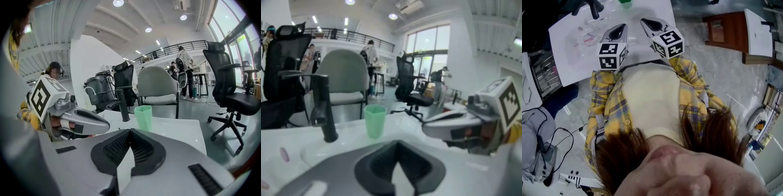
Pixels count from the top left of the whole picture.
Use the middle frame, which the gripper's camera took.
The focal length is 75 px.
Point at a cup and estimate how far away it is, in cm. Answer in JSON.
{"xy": [376, 120], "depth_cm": 19.7}
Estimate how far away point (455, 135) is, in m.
0.097
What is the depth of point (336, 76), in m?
0.400
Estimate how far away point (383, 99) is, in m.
2.293
